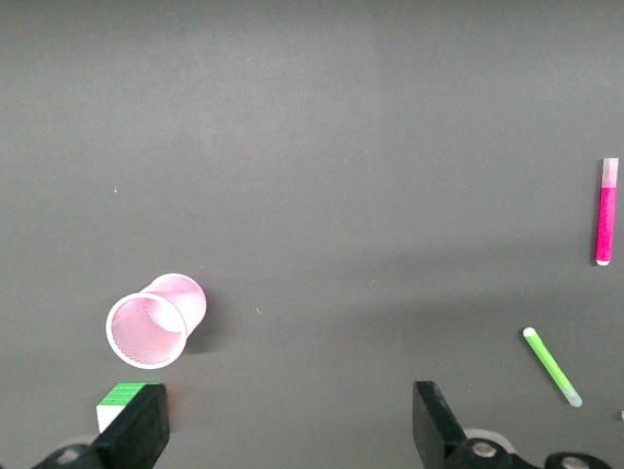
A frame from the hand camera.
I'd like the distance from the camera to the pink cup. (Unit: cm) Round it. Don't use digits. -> fifty-six centimetres
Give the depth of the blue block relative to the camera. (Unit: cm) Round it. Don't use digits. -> not visible
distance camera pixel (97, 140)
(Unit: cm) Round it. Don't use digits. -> fifty-three centimetres
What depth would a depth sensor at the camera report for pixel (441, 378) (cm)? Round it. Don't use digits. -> fifty-seven centimetres
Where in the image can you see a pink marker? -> (607, 211)
